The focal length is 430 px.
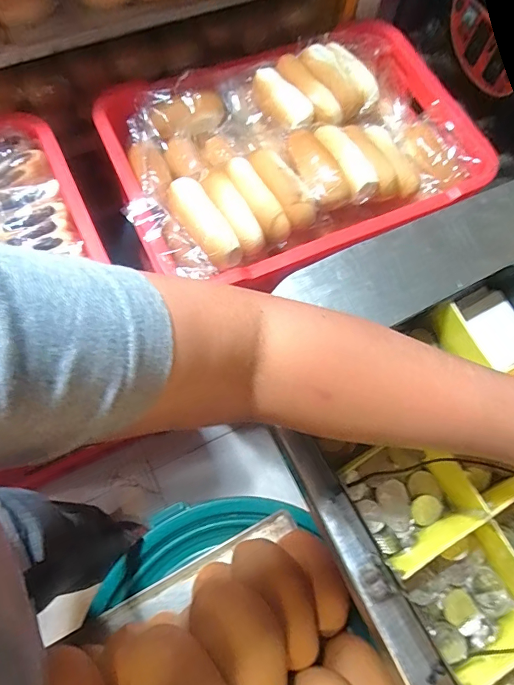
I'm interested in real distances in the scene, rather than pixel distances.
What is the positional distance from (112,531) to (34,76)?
2.826 feet

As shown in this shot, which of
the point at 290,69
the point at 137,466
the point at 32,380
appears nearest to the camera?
the point at 32,380

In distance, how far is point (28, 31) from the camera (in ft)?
1.930

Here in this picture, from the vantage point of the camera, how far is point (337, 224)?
58.3 centimetres

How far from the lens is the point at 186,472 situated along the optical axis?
1154 mm

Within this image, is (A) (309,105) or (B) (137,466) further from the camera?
(B) (137,466)

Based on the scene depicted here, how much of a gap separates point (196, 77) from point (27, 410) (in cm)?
65.8

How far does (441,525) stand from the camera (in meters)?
0.330

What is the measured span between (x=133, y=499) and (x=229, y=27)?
1020 mm

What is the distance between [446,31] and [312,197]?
4.029 feet

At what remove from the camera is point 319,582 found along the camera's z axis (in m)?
0.550

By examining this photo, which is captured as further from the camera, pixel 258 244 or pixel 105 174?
pixel 105 174

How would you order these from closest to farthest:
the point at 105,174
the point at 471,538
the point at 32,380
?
the point at 32,380, the point at 471,538, the point at 105,174

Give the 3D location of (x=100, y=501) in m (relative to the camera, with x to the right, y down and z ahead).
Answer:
(-0.390, 0.397, 1.070)

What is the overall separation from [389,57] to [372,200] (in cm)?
32.5

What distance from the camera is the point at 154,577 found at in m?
0.594

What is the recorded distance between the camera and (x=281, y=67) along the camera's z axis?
63.8 centimetres

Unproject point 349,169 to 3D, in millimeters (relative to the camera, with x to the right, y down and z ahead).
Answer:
(122, -227, 565)

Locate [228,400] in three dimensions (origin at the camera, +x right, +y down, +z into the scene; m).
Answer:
(-0.015, 0.031, 0.228)

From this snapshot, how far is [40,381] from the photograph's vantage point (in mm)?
151

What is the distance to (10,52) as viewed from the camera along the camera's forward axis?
1.948 feet

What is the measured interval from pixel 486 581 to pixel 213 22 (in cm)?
82.4
